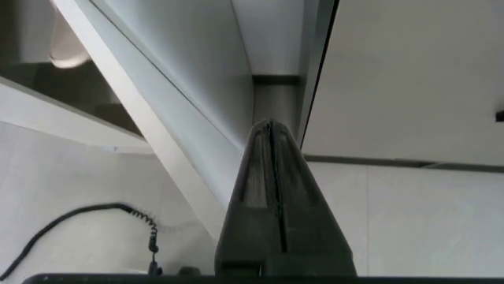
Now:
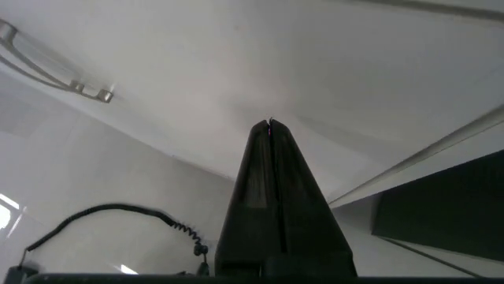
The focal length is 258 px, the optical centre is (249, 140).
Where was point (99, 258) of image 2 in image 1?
[72, 262]
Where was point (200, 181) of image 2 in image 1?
[142, 166]
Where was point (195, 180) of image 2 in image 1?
[138, 166]
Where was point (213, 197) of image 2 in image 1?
[157, 176]
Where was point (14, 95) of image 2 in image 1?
out of view
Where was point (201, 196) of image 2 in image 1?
[146, 178]
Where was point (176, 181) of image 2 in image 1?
[120, 172]
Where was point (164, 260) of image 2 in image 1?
[131, 244]
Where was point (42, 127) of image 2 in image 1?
out of view
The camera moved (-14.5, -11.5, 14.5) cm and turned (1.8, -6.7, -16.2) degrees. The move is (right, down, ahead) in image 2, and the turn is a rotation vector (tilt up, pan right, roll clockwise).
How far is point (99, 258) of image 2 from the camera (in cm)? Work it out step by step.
In image 1: (72, 262)
Lens distortion: small
Without the rotation = (72, 262) rotated by (-1.8, 6.7, 16.2) degrees = (86, 215)
Disparity in y = 215 - 258 = -43 px
Pixels from centre = 215 - 140 = 75 px
Depth = (focal length * move down - pixels from centre * move ahead) / disparity = (258 * (-11.5) - 75 * 14.5) / (-43) = (-2967 - 1087.5) / (-43) = -4054.5 / (-43) = 94.3 cm
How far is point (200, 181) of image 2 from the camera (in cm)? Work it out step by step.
In image 1: (142, 166)
Lens distortion: small
Without the rotation = (142, 166) rotated by (-1.8, 6.7, 16.2) degrees = (171, 147)
Disparity in y = 147 - 181 = -34 px
Pixels from centre = 147 - 140 = 7 px
Depth = (focal length * move down - pixels from centre * move ahead) / disparity = (258 * (-11.5) - 7 * 14.5) / (-34) = (-2967 - 101.5) / (-34) = -3068.5 / (-34) = 90.2 cm
